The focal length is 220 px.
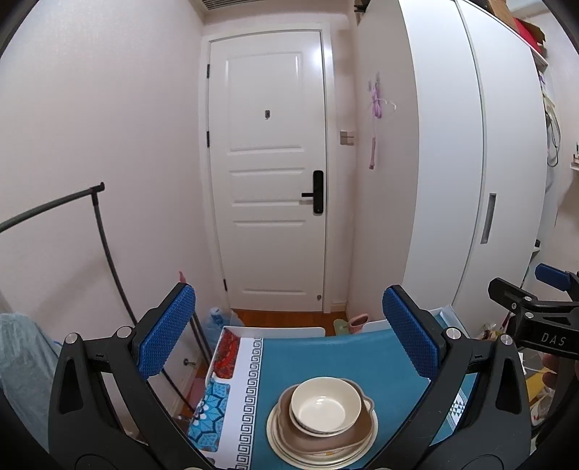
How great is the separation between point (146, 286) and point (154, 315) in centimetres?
93.7

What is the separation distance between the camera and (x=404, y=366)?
16.90 inches

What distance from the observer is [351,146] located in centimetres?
130.7

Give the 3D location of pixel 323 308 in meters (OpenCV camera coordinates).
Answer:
(0.272, 0.629, 1.667)

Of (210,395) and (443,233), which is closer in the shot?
(210,395)

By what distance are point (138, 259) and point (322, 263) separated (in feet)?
3.847

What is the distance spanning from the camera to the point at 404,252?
27.70 inches

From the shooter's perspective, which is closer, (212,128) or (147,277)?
(147,277)

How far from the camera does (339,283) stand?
1.605 meters

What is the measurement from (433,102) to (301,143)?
88.7 cm

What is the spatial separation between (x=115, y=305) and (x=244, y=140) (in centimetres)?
114.6

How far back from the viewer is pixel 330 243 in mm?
1503

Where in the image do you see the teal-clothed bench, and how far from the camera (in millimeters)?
(325, 358), 489 millimeters

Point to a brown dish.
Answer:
[361,430]

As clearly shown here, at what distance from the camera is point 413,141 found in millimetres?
600

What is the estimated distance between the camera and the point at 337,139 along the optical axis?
1294 mm

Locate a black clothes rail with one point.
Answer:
[98,223]

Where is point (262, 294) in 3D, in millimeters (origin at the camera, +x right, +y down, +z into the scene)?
(-200, 503, 1640)

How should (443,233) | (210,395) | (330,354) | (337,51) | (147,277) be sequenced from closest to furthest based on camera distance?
(210,395) < (330,354) < (443,233) < (147,277) < (337,51)

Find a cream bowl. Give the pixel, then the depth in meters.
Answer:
[325,405], 0.336 meters

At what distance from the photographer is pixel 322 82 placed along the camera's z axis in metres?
1.186
